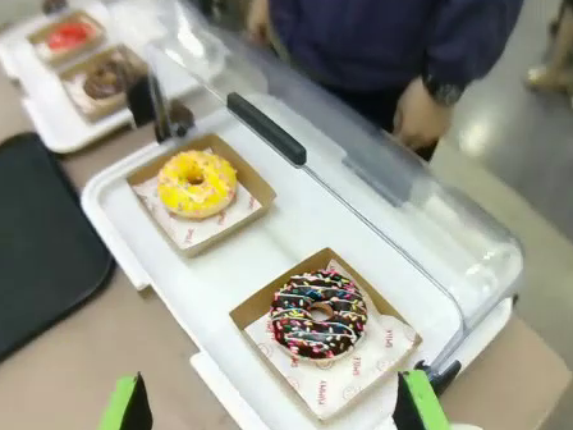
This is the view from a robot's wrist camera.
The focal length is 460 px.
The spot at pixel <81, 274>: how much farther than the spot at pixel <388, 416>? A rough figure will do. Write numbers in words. Twelve centimetres.
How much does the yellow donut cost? Can't tell from the photo.
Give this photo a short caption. Boxed donuts in a clear-covered display
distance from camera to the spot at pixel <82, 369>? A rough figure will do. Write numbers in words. Forty-three centimetres.
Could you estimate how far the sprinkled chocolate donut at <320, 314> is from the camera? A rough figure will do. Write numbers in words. Forty-four centimetres.
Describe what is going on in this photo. Donuts in small cardboard boxes sit on white trays with clear covers, seen from above. Green-tipped gripper fingers show at the bottom edge, and a person in dark clothing stands on the far side. More boxed food is blurry in the upper left.
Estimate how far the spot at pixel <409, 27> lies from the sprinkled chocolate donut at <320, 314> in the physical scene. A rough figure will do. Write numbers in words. Forty-three centimetres.
